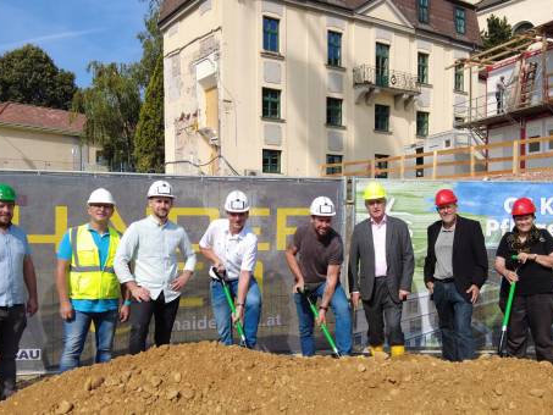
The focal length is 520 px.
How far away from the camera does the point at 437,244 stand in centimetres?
502

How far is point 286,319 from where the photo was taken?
6.00 metres

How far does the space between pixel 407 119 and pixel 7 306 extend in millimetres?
29947

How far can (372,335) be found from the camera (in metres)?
4.98

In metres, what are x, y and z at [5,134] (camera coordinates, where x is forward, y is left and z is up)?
(41.34, 21.10, 5.66)

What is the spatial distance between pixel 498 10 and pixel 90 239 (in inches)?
1786

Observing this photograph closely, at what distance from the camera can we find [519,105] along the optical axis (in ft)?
77.3

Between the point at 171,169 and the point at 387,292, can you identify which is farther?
the point at 171,169

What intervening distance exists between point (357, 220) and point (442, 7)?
32207 millimetres

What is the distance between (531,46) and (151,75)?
22563 millimetres

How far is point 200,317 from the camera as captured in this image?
5.83 m

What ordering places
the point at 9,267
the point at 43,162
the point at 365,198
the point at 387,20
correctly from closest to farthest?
the point at 9,267 < the point at 365,198 < the point at 387,20 < the point at 43,162

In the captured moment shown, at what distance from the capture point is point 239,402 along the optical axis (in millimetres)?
3176

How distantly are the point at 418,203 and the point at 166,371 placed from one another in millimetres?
3734

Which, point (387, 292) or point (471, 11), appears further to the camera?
point (471, 11)

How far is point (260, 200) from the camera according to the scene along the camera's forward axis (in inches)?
236

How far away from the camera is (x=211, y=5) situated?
26.0 m

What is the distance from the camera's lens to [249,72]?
26.1 m

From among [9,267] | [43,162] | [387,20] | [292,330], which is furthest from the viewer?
[43,162]

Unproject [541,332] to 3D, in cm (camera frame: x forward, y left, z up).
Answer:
(469, -243, -115)

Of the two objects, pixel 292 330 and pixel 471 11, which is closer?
pixel 292 330

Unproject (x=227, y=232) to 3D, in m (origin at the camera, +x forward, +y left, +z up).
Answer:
(5.07, 0.47, -0.24)

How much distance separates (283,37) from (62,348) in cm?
2383
